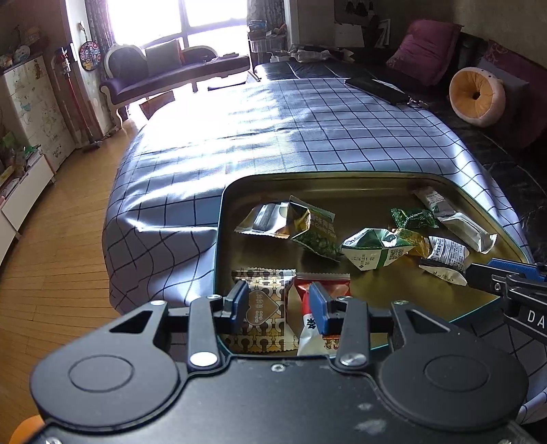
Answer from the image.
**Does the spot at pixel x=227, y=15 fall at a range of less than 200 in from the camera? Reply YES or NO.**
YES

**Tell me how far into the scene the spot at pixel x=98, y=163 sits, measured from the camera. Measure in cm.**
175.9 cm

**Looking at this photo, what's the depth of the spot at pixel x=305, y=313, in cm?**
18.8 cm

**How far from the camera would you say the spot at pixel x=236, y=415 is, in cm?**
4.3 cm

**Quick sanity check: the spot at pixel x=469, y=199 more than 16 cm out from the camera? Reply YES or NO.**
YES

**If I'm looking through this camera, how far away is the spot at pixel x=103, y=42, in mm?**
1786 mm

